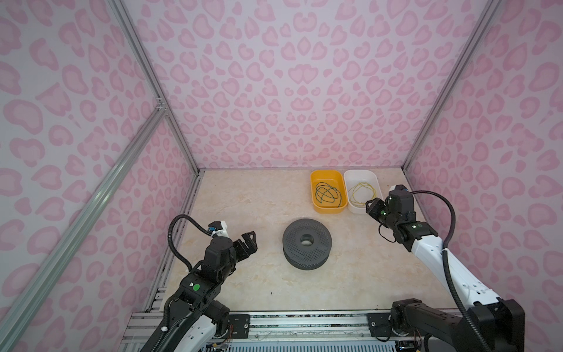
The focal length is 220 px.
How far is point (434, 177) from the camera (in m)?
1.044
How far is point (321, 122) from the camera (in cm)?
105.5
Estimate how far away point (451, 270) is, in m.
0.471
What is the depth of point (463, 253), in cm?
88.1
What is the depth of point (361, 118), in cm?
103.2
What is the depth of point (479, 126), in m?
0.797
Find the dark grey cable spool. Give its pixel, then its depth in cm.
(311, 257), 83.7 cm
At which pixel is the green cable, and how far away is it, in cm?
(324, 191), 111.1 cm
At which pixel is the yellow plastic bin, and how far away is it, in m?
(329, 188), 1.119 m
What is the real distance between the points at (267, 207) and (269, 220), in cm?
7.2
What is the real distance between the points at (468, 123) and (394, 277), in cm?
65.9
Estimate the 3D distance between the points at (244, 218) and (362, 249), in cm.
54.5
